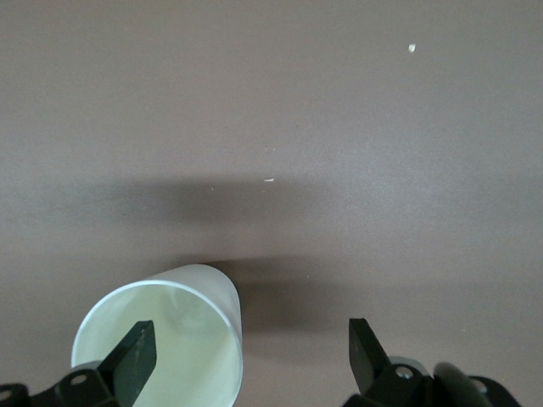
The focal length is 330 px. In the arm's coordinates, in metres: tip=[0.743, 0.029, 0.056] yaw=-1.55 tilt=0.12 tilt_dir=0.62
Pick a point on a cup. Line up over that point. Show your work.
Cup: at (163, 296)
Where the gripper would land: (262, 291)
Gap right in the image ≈ -0.069 m
Gap up in the image ≈ -0.004 m
Image right, in the arm's axes = (cos(yaw), sin(yaw)) = (cos(-1.55), sin(-1.55)) = (0.021, -1.000)
Image up, in the arm's axes = (-sin(yaw), cos(yaw)) = (1.000, 0.021)
Move = gap right · image right + gap up · image up = -0.069 · (0.021, -1.000) + (-0.004) · (1.000, 0.021) = (-0.005, 0.069) m
New position = tip + move = (0.743, 0.029) + (-0.005, 0.069) = (0.738, 0.098) m
Distance to move = √((-0.005)² + 0.069²) = 0.069 m
Lined up before the move (within 0.02 m)? 0.069 ≥ 0.02, so no
